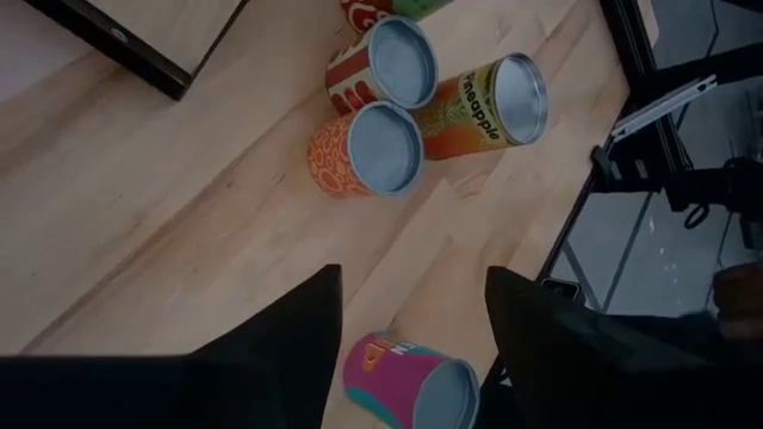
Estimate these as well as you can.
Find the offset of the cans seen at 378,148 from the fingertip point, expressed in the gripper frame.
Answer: left 1.5 centimetres, up 1.0 centimetres, forward 16.9 centimetres
